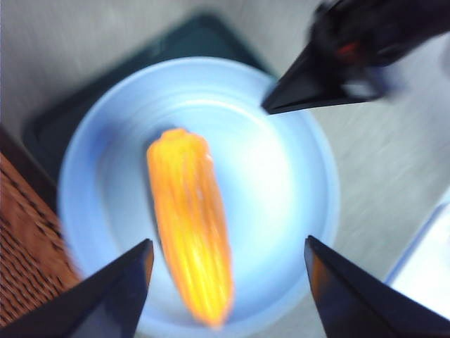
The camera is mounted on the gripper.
1. Would the plate at (281, 183) remain out ahead of the end effector after it moves 30 cm forward?
No.
2. Is the plate at (281, 183) positioned to the left or right of the gripper in this frame? Tell me briefly.
With the gripper as reference, the plate at (281, 183) sits to the right.
